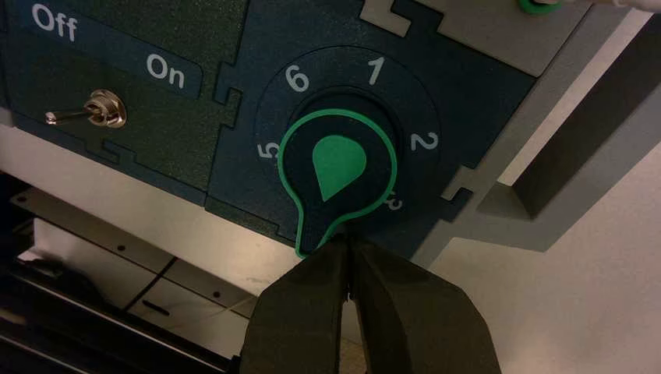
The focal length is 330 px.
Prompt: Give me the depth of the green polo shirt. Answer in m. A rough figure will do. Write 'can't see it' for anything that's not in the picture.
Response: can't see it

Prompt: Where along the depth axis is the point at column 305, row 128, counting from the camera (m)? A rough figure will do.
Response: 0.11 m

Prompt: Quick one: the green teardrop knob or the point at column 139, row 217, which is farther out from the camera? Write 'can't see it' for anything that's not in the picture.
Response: the point at column 139, row 217

